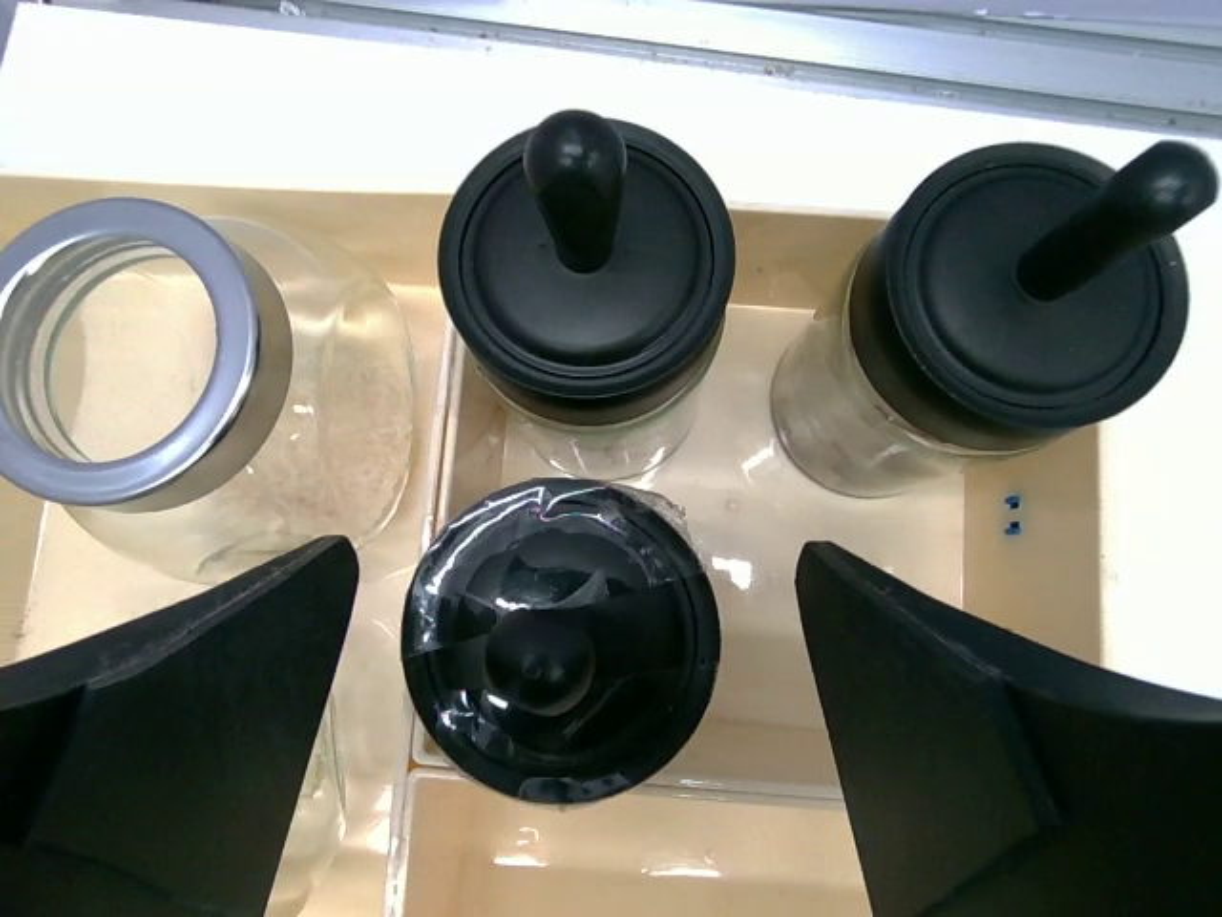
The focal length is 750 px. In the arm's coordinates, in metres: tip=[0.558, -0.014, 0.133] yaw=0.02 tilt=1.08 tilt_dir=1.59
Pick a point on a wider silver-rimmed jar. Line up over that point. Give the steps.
Wider silver-rimmed jar: at (132, 363)
Going straight down, the gripper lands at: (575, 555)
Offset right in the image ≈ -0.161 m
Offset up in the image ≈ 0.075 m
Image right, in the arm's axes = (cos(yaw), sin(yaw)) = (cos(0.02), sin(0.02)) = (1.000, 0.020)
Image up, in the arm's axes = (-sin(yaw), cos(yaw)) = (-0.020, 1.000)
Move = offset right × image right + offset up × image up = -0.161 × (1.000, 0.020) + 0.075 × (-0.020, 1.000) = (-0.163, 0.072) m
New position = tip + move = (0.558, -0.014) + (-0.163, 0.072) = (0.395, 0.058) m
Length of the move = √((-0.163)² + 0.072²) = 0.178 m
Lined up before the move (within 0.02 m)? 0.178 ≥ 0.02, so no
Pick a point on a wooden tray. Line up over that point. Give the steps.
Wooden tray: at (764, 516)
Going straight down, the gripper lands at: (575, 555)
Offset right in the image ≈ 0.059 m
Offset up in the image ≈ 0.022 m
Image right, in the arm's axes = (cos(yaw), sin(yaw)) = (cos(0.02), sin(0.02)) = (1.000, 0.020)
Image up, in the arm's axes = (-sin(yaw), cos(yaw)) = (-0.020, 1.000)
Move = offset right × image right + offset up × image up = 0.059 × (1.000, 0.020) + 0.022 × (-0.020, 1.000) = (0.059, 0.023) m
New position = tip + move = (0.558, -0.014) + (0.059, 0.023) = (0.617, 0.009) m
Length of the move = √(0.059² + 0.023²) = 0.063 m
Lined up before the move (within 0.02 m)? 0.063 ≥ 0.02, so no
